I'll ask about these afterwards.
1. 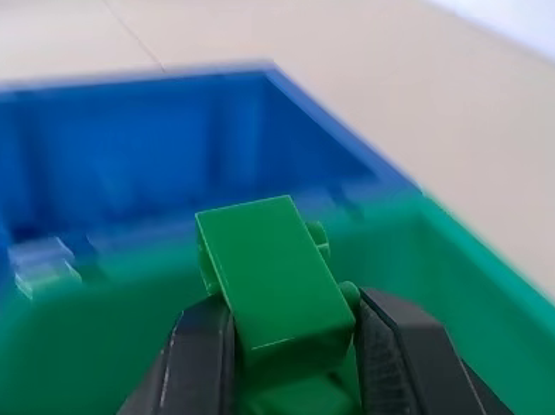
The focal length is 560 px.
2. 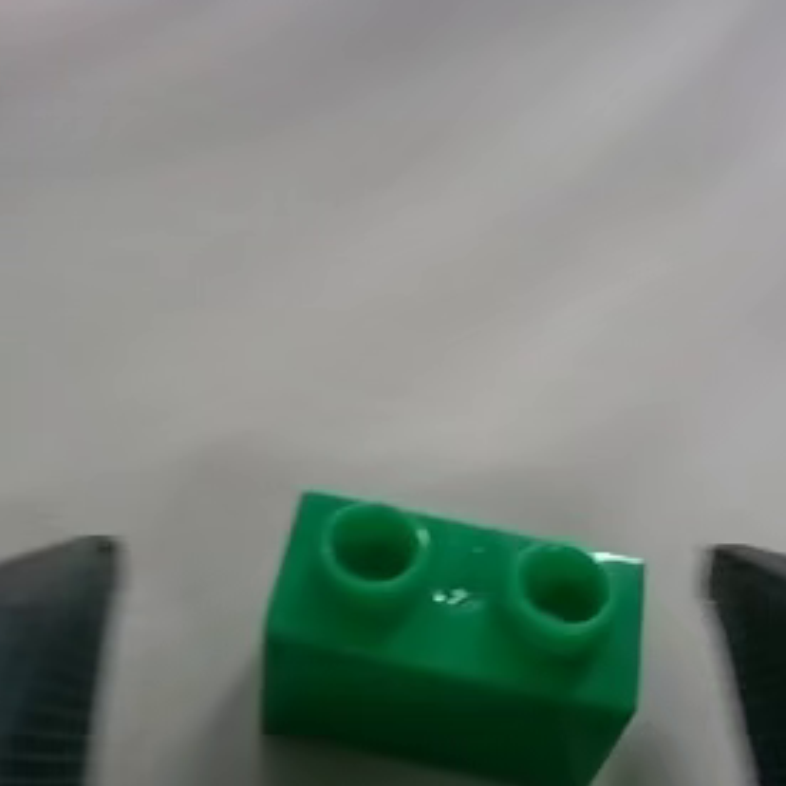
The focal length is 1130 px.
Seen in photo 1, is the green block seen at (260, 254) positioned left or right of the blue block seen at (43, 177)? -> right
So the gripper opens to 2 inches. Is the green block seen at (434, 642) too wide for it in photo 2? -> no
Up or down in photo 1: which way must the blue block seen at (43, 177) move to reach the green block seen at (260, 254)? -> down
